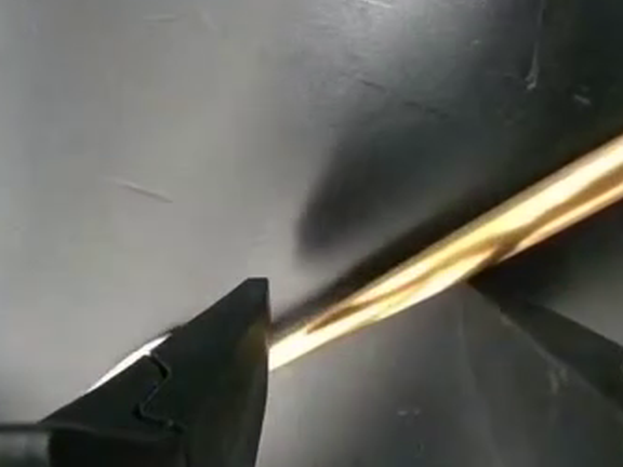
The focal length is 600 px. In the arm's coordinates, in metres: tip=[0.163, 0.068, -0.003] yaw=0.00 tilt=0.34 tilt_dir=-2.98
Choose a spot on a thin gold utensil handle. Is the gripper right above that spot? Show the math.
Thin gold utensil handle: pixel (586, 179)
Spot straight below the gripper: (370, 301)
Offset right in the picture ~ 0.033 m
Offset up in the picture ~ 0.028 m
Picture right, in the arm's axes = (cos(yaw), sin(yaw)) = (cos(0.00), sin(0.00)) = (1.000, 0.000)
Picture up, in the arm's axes = (-sin(yaw), cos(yaw)) = (0.000, 1.000)
Move = offset right * picture right + offset up * picture up = 0.033 * (1.000, 0.000) + 0.028 * (0.000, 1.000) = (0.033, 0.028) m
Goal = tip + move = (0.163, 0.068) + (0.033, 0.028) = (0.196, 0.096) m
Length of the move = sqrt(0.033**2 + 0.028**2) = 0.043 m
Lined up (within 0.02 m)? 0.043 >= 0.02, so no
